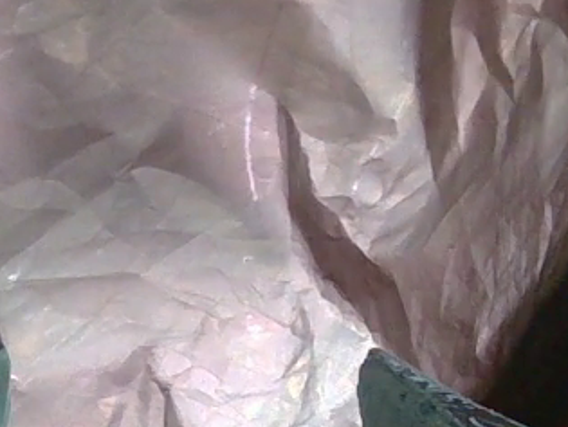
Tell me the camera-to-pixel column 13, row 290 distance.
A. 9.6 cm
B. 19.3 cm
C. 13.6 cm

C

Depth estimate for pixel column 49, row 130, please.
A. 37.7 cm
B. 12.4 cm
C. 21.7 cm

B

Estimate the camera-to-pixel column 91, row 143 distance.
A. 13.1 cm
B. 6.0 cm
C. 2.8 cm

A

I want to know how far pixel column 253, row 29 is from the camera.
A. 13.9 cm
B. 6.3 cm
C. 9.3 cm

A

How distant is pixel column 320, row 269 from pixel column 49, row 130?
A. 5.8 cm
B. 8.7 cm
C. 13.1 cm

B

